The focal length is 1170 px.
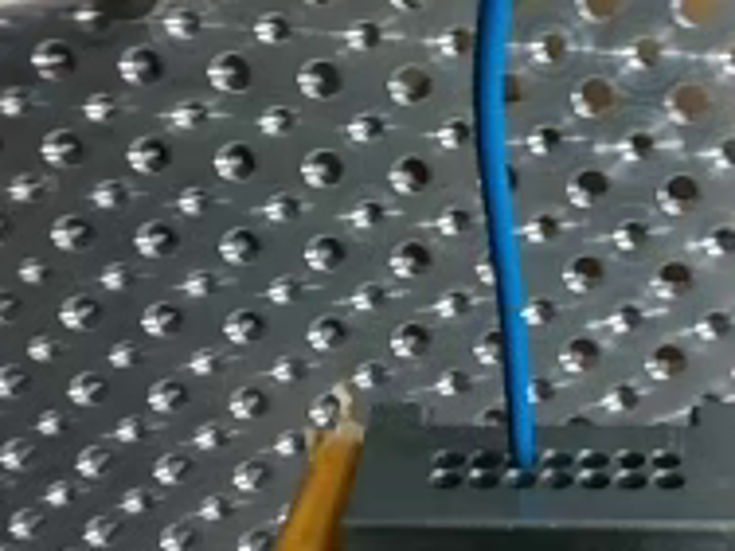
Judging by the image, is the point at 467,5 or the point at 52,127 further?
the point at 52,127

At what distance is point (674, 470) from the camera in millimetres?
113

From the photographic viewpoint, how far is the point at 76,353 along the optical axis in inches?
11.81

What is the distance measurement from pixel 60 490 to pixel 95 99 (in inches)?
4.11

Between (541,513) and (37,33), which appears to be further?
(37,33)

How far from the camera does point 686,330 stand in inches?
10.26

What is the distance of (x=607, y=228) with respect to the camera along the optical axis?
25.8 centimetres

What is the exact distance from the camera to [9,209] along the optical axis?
0.292 meters

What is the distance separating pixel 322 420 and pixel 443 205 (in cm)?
6.4

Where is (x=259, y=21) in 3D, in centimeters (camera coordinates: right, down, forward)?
(-2.3, -5.5, 26.2)

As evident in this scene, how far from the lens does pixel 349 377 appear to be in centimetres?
28.5

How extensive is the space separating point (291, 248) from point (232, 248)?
1.5 centimetres

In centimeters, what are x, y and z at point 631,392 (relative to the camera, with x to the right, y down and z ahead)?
(6.2, 2.8, 27.1)

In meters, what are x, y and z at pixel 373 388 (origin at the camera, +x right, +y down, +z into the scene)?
(0.001, 0.027, 0.284)

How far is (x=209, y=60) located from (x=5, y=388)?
10.3 centimetres

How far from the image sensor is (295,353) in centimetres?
28.6

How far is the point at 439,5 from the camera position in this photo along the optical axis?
25.1cm

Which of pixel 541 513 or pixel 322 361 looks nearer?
pixel 541 513

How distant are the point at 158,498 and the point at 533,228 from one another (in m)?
0.121

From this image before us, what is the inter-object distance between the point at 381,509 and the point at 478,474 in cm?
1.1

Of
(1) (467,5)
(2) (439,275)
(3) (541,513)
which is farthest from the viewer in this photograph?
(2) (439,275)

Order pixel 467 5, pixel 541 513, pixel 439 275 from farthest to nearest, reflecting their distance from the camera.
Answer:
1. pixel 439 275
2. pixel 467 5
3. pixel 541 513

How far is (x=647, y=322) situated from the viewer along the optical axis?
26.2cm
